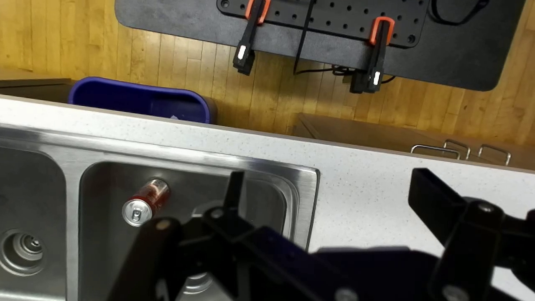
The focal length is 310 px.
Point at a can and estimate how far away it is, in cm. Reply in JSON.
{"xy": [150, 198], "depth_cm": 56.9}
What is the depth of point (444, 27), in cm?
46.3
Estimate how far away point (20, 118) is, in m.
0.491
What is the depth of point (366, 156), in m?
0.514
